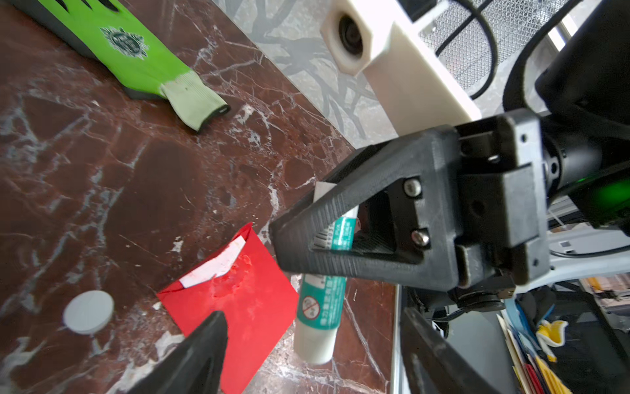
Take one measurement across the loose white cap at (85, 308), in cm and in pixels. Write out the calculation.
Actual span ≈ 2.6 cm
Opposite edges: (74, 297), (103, 326)
Span in pixels = sqrt((103 - 74)^2 + (326 - 297)^2) = 41 px
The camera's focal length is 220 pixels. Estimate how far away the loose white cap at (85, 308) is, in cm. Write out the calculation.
Depth = focal length * actual span / span in pixels = 220 * 2.6 / 41 = 14.0 cm
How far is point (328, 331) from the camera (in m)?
0.10
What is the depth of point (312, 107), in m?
0.50
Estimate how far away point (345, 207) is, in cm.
9.4
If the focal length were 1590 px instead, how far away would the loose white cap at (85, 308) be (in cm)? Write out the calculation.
Depth = focal length * actual span / span in pixels = 1590 * 2.6 / 41 = 100.8 cm
